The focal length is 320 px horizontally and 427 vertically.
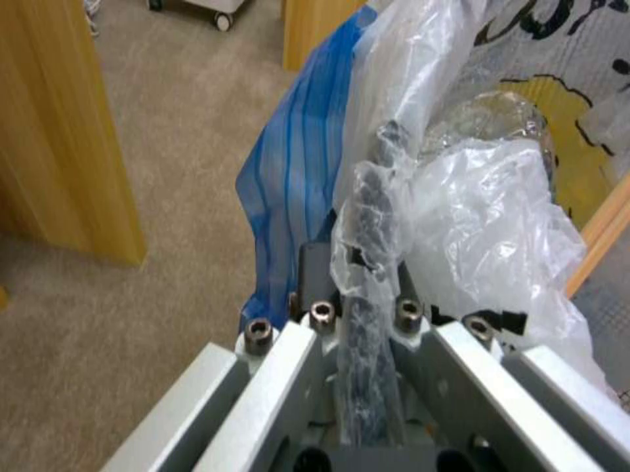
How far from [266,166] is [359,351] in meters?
0.10

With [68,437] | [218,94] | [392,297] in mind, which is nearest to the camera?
[392,297]

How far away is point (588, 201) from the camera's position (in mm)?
150

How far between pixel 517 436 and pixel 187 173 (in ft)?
2.37

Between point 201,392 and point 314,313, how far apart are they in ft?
0.12

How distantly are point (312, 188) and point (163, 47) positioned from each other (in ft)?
3.35

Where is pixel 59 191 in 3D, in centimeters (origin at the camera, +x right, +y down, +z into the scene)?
(-39.1, -5.2, 48.9)

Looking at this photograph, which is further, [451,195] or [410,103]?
[451,195]

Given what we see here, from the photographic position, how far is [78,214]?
51.0cm

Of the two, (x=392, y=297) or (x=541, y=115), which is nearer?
(x=392, y=297)

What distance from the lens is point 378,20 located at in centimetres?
12.9

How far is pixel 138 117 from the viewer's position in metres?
0.78

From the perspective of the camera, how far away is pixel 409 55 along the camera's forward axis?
96 mm

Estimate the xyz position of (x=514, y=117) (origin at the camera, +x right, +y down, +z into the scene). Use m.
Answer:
(0.100, -0.045, 0.159)

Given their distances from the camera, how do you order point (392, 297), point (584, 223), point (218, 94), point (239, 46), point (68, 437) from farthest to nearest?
point (239, 46) > point (218, 94) > point (68, 437) > point (584, 223) > point (392, 297)

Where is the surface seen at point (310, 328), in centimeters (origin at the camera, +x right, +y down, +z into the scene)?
(-0.1, 1.9, 8.8)

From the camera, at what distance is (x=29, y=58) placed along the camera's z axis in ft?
1.20

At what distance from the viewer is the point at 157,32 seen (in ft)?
3.31

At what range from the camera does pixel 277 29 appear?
45.74 inches

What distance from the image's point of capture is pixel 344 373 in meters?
0.09

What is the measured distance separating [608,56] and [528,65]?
0.03 m

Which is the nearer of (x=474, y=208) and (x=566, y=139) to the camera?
(x=474, y=208)

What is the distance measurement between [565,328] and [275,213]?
12.5 cm
